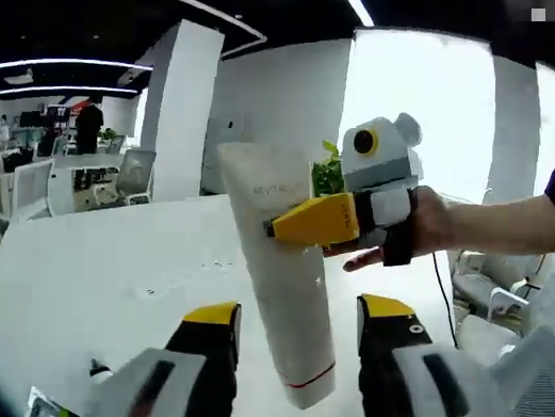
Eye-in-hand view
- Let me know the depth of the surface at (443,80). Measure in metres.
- About 1.595 metres.
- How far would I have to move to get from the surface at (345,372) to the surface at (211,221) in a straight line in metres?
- About 0.703 metres.
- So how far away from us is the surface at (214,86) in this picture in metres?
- About 3.526 metres.
